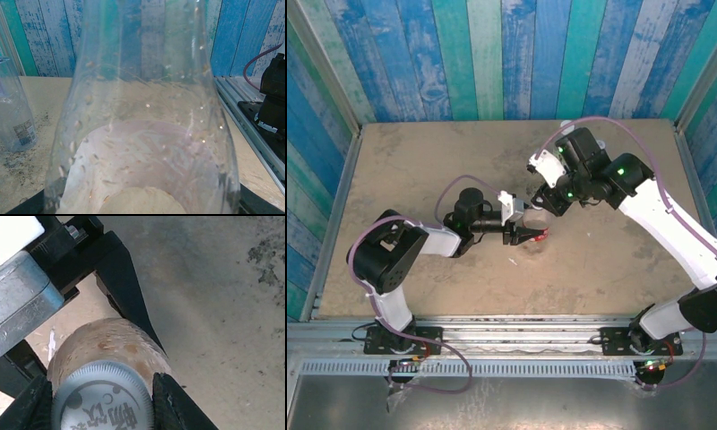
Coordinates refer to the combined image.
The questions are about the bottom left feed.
(1) Where does the pale grey ribbed bottle cap seen at column 102, row 421 sit relative to the end effector, in its frame, along all three axes (cm)?
Solution: 0.0 centimeters left; 0.2 centimeters down; 0.8 centimeters back
